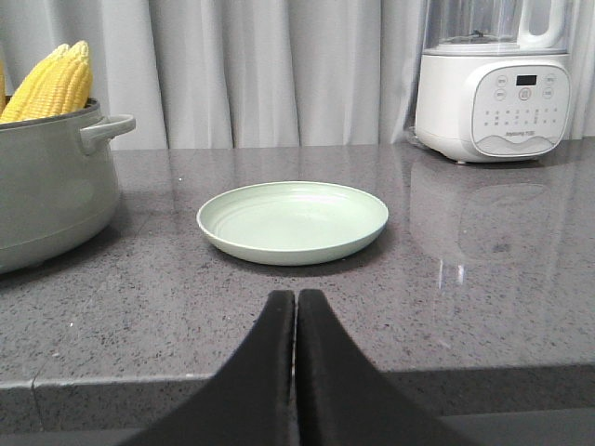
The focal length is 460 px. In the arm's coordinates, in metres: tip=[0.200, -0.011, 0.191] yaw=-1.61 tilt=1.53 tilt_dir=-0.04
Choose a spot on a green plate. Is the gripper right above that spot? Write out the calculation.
Green plate: pixel (293, 222)
Going straight down, the gripper lands: below the picture
Error right in the picture ~ -0.006 m
Error up in the picture ~ 0.358 m
Picture right, in the arm's axes = (cos(yaw), sin(yaw)) = (cos(-1.61), sin(-1.61)) = (-0.039, -0.999)
Picture up, in the arm's axes = (-sin(yaw), cos(yaw)) = (0.999, -0.039)
Move = error right * picture right + error up * picture up = -0.006 * (-0.039, -0.999) + 0.358 * (0.999, -0.039) = (0.358, -0.008) m
Goal = tip + move = (0.200, -0.011) + (0.358, -0.008) = (0.558, -0.019) m
Distance to move = sqrt(0.358**2 + (-0.008)**2) = 0.358 m
Lined up (within 0.02 m)? 0.358 >= 0.02, so no
